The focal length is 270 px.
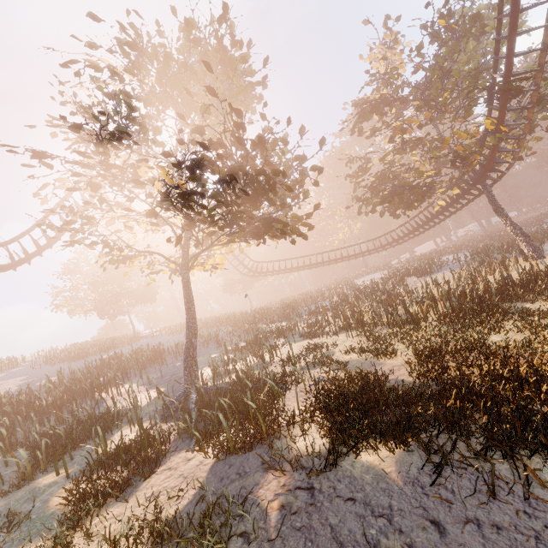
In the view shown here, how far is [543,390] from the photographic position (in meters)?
5.41

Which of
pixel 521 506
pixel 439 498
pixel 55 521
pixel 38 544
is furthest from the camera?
pixel 55 521

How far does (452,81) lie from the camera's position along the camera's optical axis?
16.6 meters

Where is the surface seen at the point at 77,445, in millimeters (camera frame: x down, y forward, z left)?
(5825, 9297, 6668)

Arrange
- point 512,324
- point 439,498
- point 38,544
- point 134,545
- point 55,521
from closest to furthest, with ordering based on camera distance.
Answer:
point 439,498, point 134,545, point 38,544, point 55,521, point 512,324

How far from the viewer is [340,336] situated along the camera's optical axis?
15.3 meters

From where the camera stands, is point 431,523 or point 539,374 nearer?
point 431,523

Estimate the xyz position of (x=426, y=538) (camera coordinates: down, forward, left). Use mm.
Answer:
(3333, 3457, -1928)

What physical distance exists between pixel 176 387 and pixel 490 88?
23.0m

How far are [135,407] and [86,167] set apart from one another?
8315 millimetres

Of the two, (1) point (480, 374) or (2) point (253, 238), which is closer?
(1) point (480, 374)

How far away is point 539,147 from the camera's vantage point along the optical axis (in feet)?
228

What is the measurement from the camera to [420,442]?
4828 millimetres

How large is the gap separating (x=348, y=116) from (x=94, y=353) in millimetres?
68577

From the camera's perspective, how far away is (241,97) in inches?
594

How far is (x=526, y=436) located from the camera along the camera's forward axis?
4.56m

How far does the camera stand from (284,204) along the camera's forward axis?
1045 cm

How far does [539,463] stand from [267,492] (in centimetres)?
433

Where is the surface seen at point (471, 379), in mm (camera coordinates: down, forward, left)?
(2481, 6430, -4631)

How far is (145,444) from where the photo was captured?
24.6ft

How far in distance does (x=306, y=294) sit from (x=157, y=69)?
3510cm

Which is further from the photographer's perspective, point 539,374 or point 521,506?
point 539,374

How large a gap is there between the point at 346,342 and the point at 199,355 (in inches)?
402
